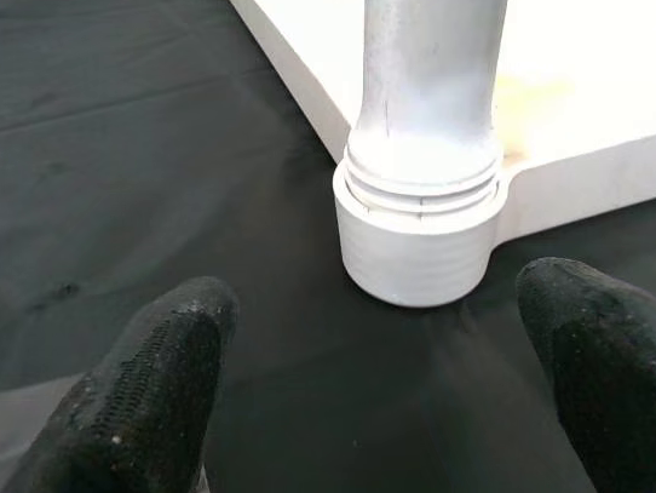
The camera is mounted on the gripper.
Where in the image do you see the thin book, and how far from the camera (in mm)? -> I can't see the thin book here.
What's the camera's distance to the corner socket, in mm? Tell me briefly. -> The corner socket sits about 149mm away.
